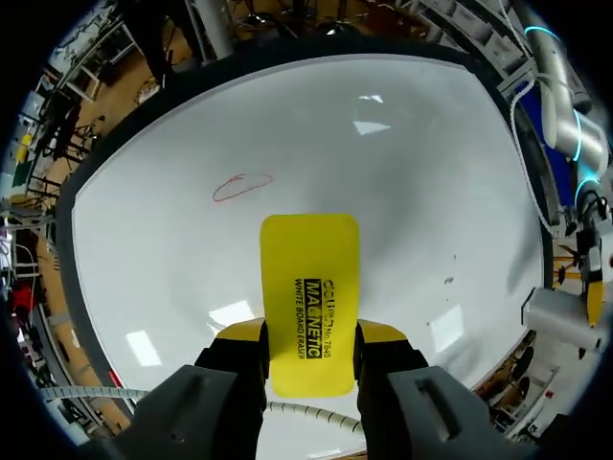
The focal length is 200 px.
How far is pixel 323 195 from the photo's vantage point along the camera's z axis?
0.632 ft

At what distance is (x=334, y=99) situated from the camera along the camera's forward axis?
0.198m

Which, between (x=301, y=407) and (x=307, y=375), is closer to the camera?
(x=307, y=375)

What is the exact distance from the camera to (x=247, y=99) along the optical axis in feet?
0.637

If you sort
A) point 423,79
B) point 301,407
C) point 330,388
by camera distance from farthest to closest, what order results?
point 423,79, point 301,407, point 330,388

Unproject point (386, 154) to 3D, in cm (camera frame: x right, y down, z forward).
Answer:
(8.1, -8.7, 19.7)

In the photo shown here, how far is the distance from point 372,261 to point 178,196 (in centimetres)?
21.9

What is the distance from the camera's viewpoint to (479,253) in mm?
198

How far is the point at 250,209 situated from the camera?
189mm

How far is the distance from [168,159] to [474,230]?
1.300 feet

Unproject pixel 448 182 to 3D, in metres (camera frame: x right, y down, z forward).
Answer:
(0.167, -0.064, 0.200)

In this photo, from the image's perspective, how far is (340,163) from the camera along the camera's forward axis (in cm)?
19.5

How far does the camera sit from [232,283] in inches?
7.29

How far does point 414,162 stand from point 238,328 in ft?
0.751

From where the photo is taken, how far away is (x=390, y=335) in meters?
0.084

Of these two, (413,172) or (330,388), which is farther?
(413,172)

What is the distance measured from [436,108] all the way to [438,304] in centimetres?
26.2

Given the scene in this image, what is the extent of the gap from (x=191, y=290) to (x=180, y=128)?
0.198 metres

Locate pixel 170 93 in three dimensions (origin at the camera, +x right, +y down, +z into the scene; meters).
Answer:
(-0.216, -0.215, 0.192)

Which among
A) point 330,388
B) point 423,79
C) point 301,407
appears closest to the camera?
point 330,388

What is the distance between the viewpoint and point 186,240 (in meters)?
0.185

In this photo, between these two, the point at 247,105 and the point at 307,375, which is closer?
the point at 307,375
